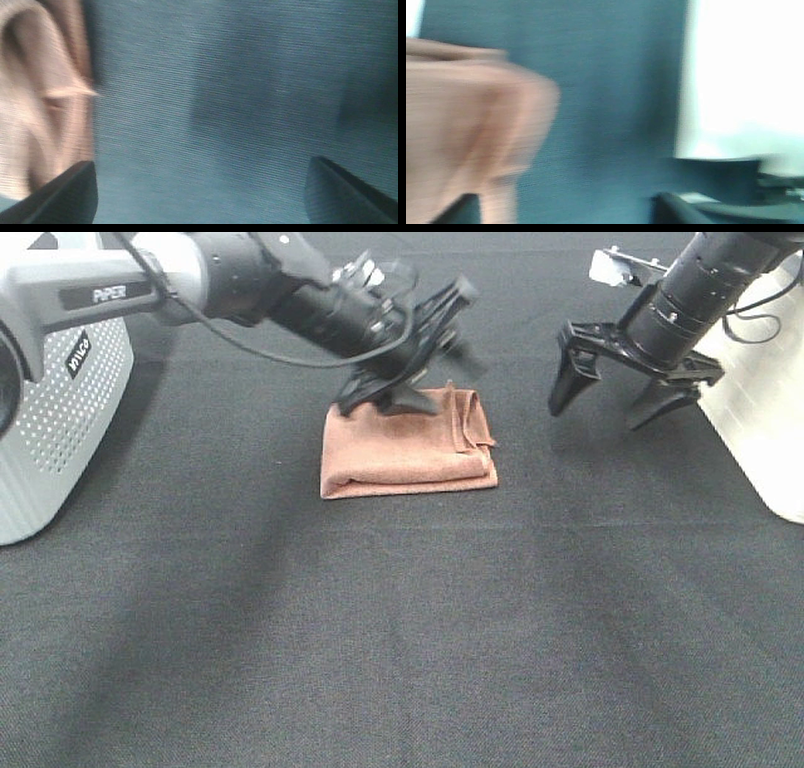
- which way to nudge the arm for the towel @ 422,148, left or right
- Left.
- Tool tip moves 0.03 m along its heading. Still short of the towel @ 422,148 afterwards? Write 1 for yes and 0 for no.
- 1
